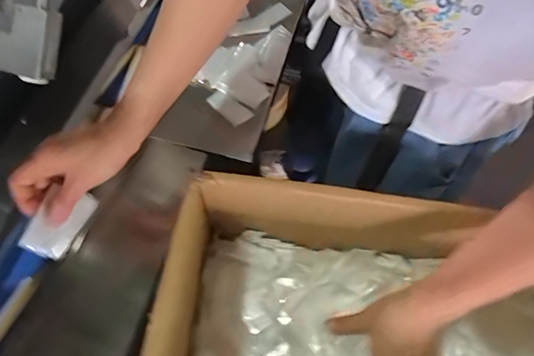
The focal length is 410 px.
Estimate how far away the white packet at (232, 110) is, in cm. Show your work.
Endpoints: (212, 93), (246, 121)
Actual size: about 6.2 cm
Size in the image = sqrt((246 - 212)^2 + (121 - 93)^2) = 44 px
Depth = focal length * actual size / size in the image = 410 * 6.2 / 44 = 57.8 cm
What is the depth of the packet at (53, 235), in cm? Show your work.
Endpoints: (86, 193), (43, 257)
Actual size: about 7.6 cm
Size in the image = sqrt((86 - 43)^2 + (257 - 193)^2) = 77 px
Depth = focal length * actual size / size in the image = 410 * 7.6 / 77 = 40.5 cm
